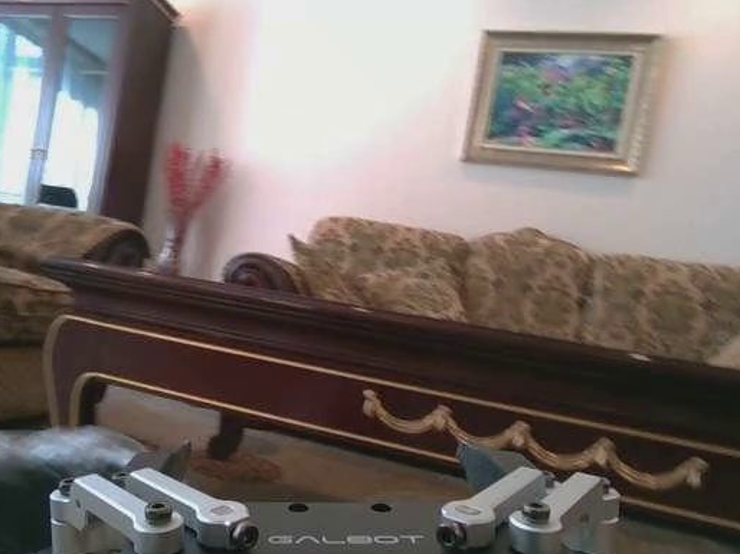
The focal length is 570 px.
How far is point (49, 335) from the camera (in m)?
1.03
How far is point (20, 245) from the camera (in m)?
1.75
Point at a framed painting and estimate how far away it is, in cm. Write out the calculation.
Position in the image: (560, 101)
Opposite edges: (473, 90), (658, 106)
Size in the image = sqrt((658 - 473)**2 + (106 - 90)**2) = 186 px
True size ~ 83.5 cm
Depth = focal length * true size / size in the image = 570 * 83.5 / 186 = 255.9 cm
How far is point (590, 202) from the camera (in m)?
2.66
